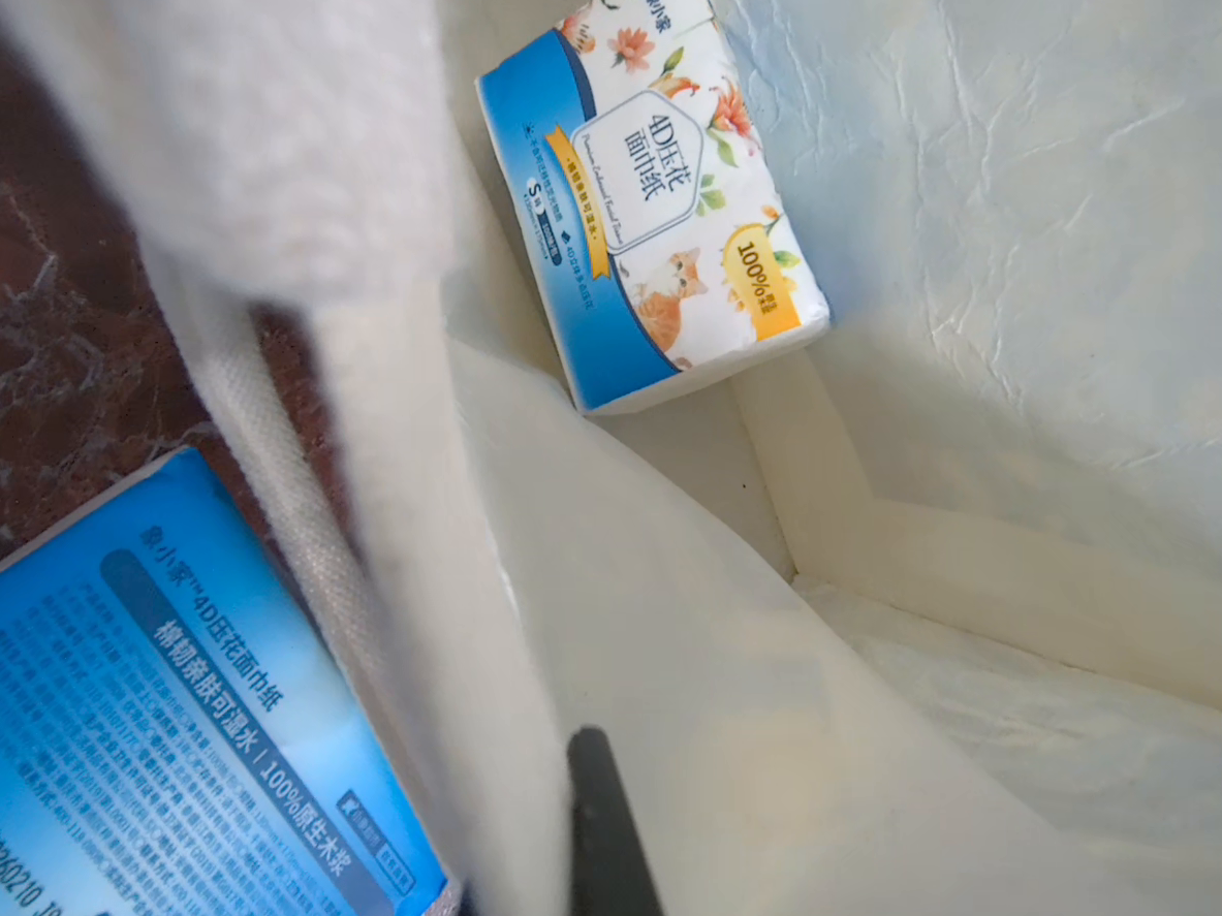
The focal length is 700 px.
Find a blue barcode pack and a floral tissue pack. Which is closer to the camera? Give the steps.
Blue barcode pack: pixel (97, 764), depth ~ 15.0 cm
Floral tissue pack: pixel (676, 282), depth ~ 23.8 cm
Comparison: 15.0 < 23.8
Answer: blue barcode pack
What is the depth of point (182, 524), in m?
0.166
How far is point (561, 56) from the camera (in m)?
0.237
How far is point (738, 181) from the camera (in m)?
0.233
